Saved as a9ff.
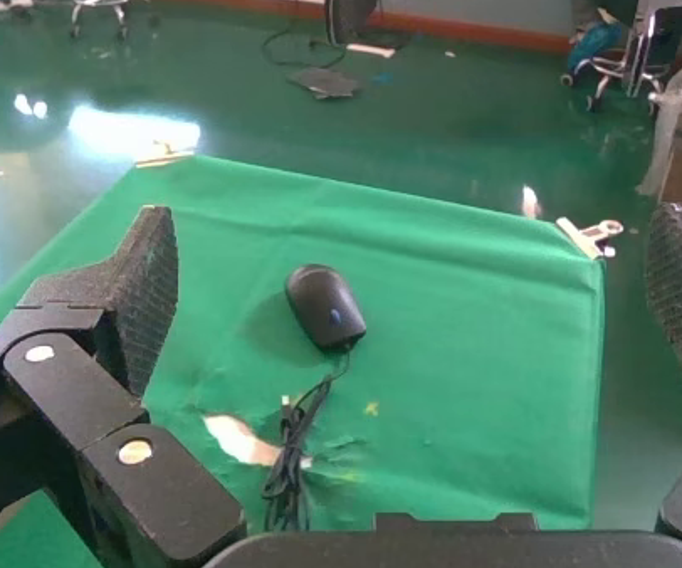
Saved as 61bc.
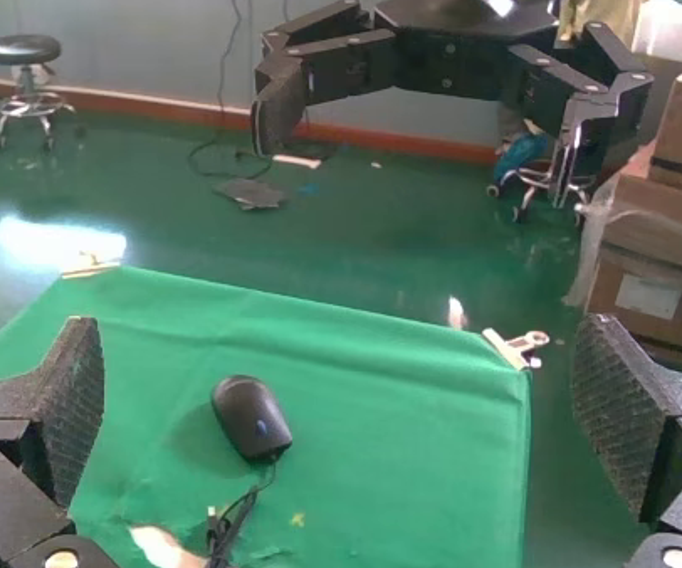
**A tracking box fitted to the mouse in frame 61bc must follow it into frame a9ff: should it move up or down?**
Up

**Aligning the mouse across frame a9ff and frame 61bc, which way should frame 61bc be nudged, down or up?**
Up

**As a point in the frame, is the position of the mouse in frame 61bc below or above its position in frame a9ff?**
Below

